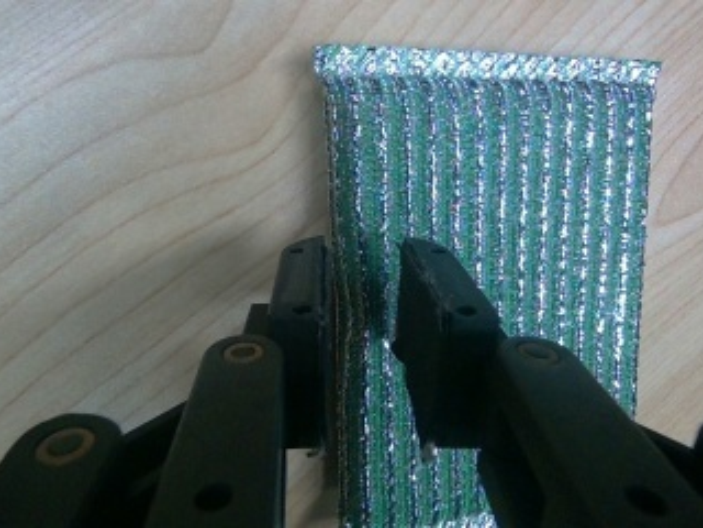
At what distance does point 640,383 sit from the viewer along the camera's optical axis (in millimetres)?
160

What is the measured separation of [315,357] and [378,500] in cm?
5.9

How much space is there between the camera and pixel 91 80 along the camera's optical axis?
10.6 cm

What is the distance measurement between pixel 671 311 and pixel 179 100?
0.529 ft

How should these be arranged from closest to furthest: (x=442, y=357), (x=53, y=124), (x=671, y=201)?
(x=442, y=357) → (x=53, y=124) → (x=671, y=201)

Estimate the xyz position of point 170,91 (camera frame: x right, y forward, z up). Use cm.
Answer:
(-4.4, 11.1, 4.1)

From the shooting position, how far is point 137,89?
10.9 cm

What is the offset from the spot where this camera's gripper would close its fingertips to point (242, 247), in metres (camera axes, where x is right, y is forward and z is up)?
(-0.029, 0.006, 0.012)

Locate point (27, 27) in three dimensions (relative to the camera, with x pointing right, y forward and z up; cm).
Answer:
(-7.3, 10.2, 5.3)

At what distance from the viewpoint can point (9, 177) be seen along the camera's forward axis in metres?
0.104

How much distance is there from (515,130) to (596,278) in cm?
4.7

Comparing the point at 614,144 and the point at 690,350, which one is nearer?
the point at 614,144

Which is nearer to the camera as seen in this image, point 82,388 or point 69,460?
point 69,460

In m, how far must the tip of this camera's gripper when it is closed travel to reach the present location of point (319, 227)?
0.019

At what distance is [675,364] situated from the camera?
163mm

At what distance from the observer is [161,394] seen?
0.119m

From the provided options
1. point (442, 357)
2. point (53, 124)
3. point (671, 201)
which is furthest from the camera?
point (671, 201)

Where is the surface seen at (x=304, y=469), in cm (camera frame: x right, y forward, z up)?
(-1.2, 12.3, -5.4)

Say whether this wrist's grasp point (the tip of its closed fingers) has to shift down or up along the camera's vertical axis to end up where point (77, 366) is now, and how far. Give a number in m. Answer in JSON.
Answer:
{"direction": "down", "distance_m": 0.018}

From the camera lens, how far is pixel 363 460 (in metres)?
0.112

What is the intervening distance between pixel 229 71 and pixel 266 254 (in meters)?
0.046

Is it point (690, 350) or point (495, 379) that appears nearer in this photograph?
point (495, 379)

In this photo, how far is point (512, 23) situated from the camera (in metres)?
0.128

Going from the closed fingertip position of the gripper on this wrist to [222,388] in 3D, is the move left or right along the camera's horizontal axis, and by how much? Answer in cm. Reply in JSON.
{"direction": "left", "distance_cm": 1.9}

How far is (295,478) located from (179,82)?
0.341ft

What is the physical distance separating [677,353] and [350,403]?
11.9 cm

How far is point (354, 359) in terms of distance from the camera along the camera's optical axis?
10.9 centimetres
